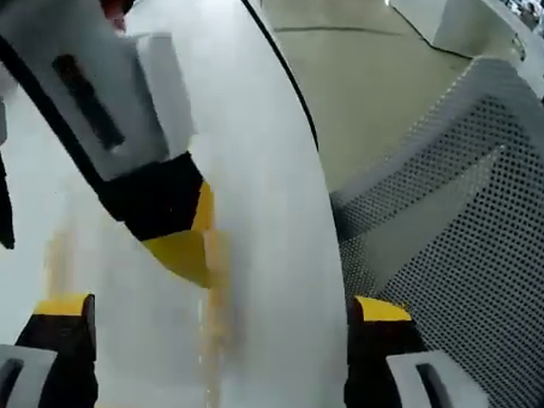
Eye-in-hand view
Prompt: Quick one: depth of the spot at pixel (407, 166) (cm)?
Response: 15.2cm.

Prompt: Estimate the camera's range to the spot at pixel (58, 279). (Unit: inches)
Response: 7.0in.

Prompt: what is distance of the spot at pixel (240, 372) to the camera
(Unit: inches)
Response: 6.5in.

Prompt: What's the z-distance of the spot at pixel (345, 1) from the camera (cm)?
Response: 188.8cm.

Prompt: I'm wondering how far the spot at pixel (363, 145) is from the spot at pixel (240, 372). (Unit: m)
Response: 1.259m.

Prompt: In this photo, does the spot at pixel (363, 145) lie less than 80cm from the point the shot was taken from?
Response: No.

